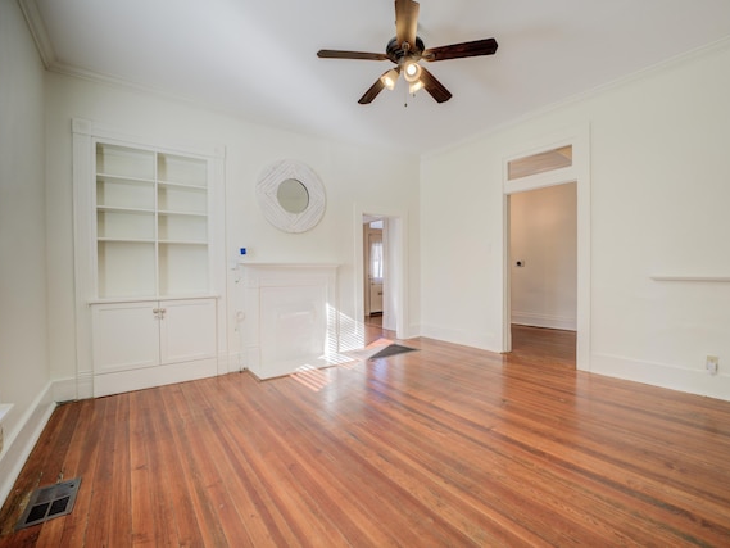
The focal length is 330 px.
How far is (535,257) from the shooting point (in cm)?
649

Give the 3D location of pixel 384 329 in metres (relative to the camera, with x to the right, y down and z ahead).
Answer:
(0.38, 1.04, 6.16)

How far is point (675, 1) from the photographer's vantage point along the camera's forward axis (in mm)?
2219

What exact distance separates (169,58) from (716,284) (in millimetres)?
5162

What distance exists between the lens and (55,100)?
3.05 m

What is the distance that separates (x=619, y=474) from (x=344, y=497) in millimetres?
1537

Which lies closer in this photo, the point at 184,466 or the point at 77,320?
the point at 184,466

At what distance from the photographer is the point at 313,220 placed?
175 inches

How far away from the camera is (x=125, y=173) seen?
134 inches

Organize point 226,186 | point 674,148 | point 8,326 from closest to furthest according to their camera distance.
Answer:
point 8,326, point 674,148, point 226,186

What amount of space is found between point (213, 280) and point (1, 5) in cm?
244

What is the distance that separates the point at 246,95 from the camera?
351cm

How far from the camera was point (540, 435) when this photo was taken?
2212 millimetres

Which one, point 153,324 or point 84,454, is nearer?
point 84,454

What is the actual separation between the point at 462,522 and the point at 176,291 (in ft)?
11.3

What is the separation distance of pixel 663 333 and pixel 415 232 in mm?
3460

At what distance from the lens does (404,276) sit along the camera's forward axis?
17.6 ft

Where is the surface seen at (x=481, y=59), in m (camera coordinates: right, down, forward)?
(1.04, -1.90, 2.85)

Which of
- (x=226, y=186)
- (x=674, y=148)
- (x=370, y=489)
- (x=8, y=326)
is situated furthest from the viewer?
(x=226, y=186)

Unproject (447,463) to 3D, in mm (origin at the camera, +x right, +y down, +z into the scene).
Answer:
(495, 1134, 1935)

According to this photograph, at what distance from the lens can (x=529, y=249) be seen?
660 centimetres

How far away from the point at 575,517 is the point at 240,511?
1.59m

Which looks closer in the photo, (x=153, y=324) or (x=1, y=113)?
(x=1, y=113)
